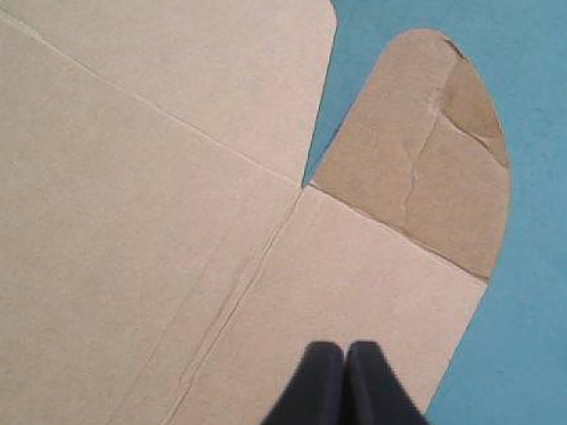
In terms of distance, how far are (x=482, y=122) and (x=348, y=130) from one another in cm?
6.8

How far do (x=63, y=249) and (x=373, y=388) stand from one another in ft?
0.808

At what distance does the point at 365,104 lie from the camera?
0.329m

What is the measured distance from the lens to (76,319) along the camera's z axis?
307mm

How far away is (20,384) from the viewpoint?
30.0 cm

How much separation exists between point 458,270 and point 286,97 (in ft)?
0.396

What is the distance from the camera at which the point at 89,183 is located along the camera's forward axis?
0.323 m

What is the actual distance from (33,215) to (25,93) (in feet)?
0.206

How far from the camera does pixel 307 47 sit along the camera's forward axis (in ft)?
1.110

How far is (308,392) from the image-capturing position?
9.7 cm

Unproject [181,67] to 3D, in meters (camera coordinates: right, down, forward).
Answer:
(-0.051, -0.073, 0.337)

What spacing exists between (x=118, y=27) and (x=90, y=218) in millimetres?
101

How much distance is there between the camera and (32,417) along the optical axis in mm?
297

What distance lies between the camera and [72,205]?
0.320 metres

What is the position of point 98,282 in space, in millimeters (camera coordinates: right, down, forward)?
(-84, 32, 311)

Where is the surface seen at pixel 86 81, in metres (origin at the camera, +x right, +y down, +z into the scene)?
(-0.097, -0.065, 0.337)

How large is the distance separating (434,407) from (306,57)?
0.597 feet

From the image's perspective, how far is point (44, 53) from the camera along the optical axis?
0.342 m
